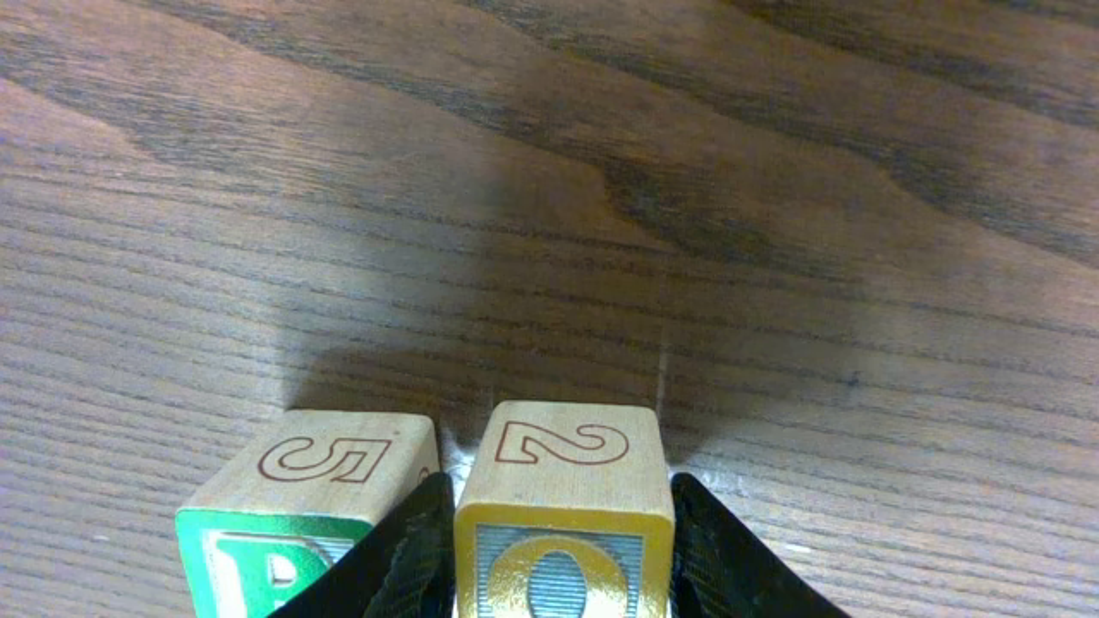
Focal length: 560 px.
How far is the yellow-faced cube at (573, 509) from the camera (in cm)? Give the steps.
Real size ≈ 2.9 cm
Endpoints: (459, 509), (672, 509)
Size in the image = 672 − 459 = 213 px
Distance = focal length × real size / size in the image = 560 × 2.9 / 213 = 7.6 cm
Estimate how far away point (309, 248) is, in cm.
9.6
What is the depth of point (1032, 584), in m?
0.11
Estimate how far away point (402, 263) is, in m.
0.10
